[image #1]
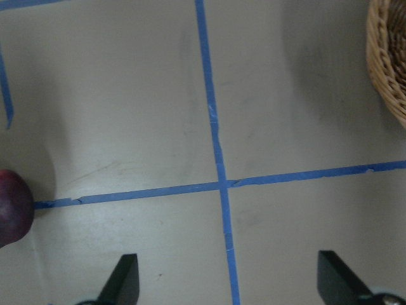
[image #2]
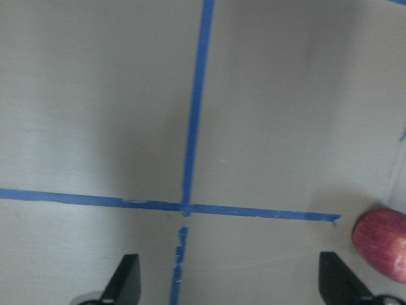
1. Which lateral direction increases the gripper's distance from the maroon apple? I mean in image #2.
left
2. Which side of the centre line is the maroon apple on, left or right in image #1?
left
